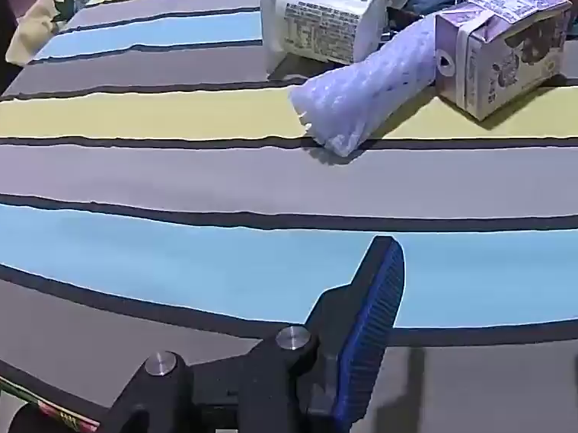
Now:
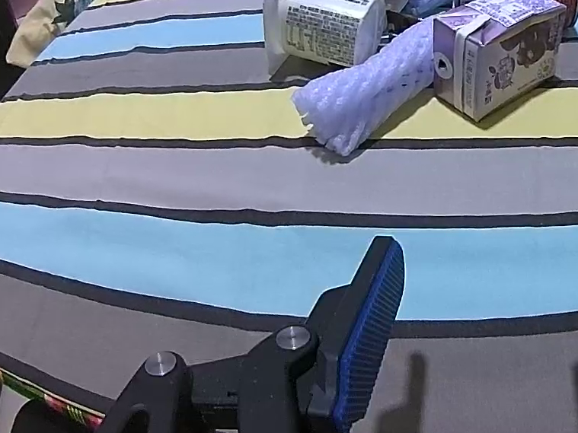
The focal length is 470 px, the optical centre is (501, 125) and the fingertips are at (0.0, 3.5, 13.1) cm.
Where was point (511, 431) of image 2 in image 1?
out of view
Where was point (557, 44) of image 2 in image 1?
[562, 41]
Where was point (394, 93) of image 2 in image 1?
[394, 92]
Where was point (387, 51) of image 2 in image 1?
[388, 48]
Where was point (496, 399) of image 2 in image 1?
[498, 408]
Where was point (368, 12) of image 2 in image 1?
[369, 9]
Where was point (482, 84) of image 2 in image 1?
[485, 82]
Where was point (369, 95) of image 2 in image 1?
[369, 94]
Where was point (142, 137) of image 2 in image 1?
[137, 137]
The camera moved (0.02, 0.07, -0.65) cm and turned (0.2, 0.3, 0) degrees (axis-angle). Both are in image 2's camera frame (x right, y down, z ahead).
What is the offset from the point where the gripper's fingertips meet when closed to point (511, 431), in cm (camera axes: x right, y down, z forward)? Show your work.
Match in image 1: out of view, so can't triangulate
Depth ≈ 13.4 cm
Right of the camera ≈ 0.4 cm
Down from the camera ≈ 10.4 cm
Offset = (right, down, depth) - fingertips = (0.4, 10.4, 13.4) - (0.0, 3.5, 13.1) = (0.4, 6.9, 0.3) cm
Between the fingers? no
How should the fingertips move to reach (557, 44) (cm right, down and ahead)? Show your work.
Match in image 1: (562, 41)
Lens distortion: small
Without the rotation = (562, 41) rotated by (-0.2, -0.3, 0) degrees = (559, 43)
Disparity in x = 559 - 557 = 2 px, too small to triangulate
Depth ≈ 27.4 cm
Right of the camera ≈ 3.4 cm
Down from the camera ≈ -4.8 cm
Offset = (right, down, depth) - fingertips = (3.4, -4.8, 27.4) - (0.0, 3.5, 13.1) = (3.4, -8.3, 14.3) cm
Between the fingers? no
